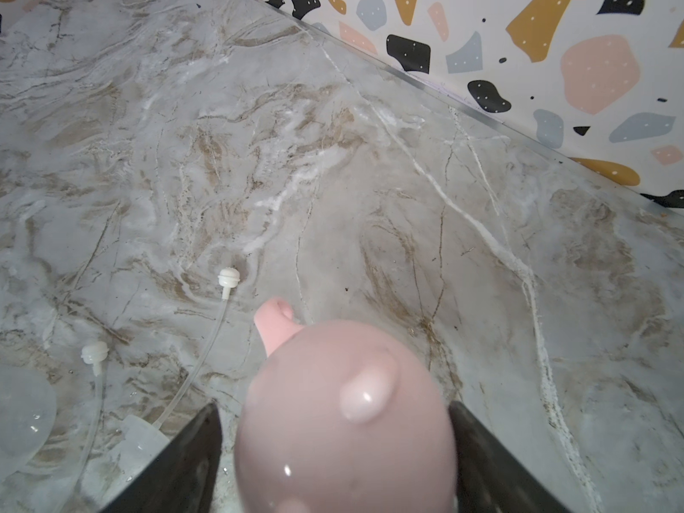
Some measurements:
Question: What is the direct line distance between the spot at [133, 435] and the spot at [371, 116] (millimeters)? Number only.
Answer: 357

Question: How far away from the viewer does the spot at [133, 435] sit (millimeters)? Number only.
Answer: 235

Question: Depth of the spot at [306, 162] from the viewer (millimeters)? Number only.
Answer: 299

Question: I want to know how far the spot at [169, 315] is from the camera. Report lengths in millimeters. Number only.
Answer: 261

